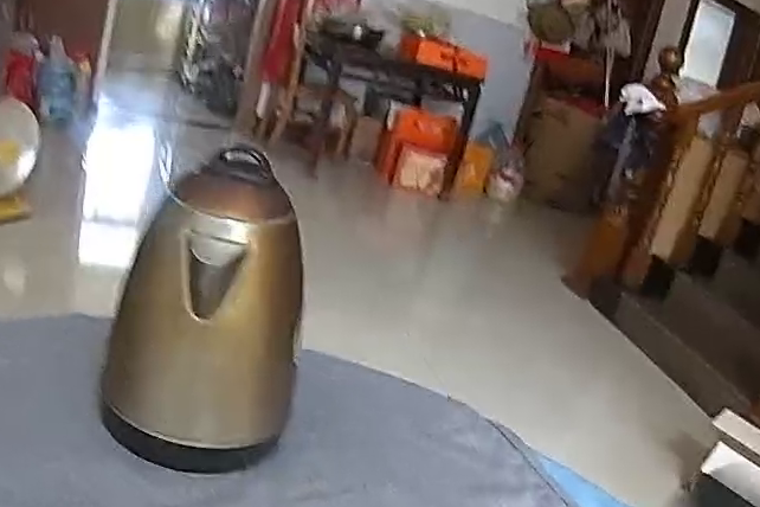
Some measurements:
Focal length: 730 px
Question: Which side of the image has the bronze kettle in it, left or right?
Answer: left

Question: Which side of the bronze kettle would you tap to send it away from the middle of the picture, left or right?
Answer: right

